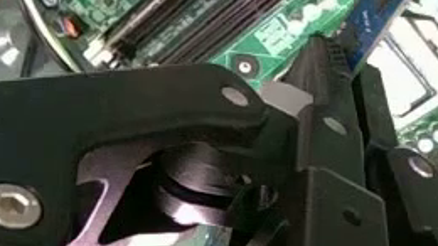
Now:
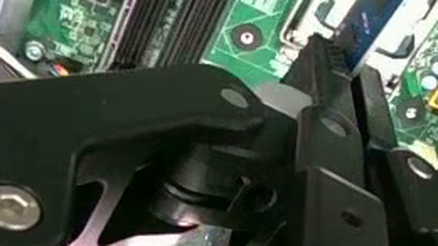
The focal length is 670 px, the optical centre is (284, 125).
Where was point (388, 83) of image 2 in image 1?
hidden
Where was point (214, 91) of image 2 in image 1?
on the gripper
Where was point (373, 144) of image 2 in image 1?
on the gripper
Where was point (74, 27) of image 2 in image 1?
out of view
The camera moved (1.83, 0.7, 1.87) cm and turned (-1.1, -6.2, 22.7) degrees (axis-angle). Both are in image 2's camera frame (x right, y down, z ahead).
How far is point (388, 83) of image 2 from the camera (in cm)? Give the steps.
Same point in image 1: hidden, so can't triangulate
Depth ~ 26.8 cm
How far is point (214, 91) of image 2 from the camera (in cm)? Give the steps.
Same point in image 1: it moves with the camera, so can't triangulate
Depth ~ 11.6 cm
